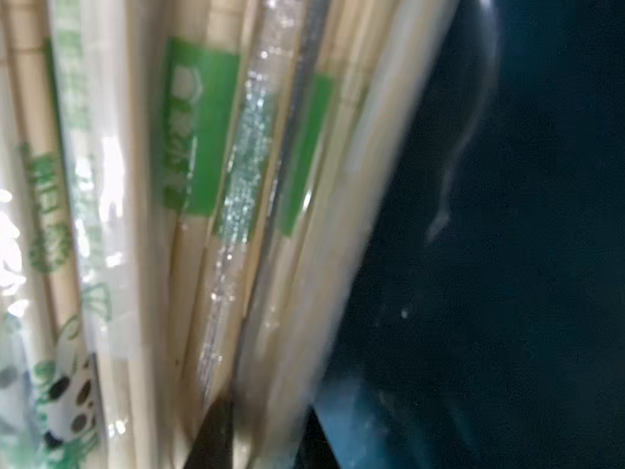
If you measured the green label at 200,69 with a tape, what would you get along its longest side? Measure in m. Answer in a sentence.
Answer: The actual length of the green label at 200,69 is close to 0.026 meters.
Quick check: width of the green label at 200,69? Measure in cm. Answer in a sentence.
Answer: In reality, the green label at 200,69 is 1.0 centimeters wide.
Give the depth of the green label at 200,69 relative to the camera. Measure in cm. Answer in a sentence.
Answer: The distance from the camera to the green label at 200,69 is 6.2 centimeters.
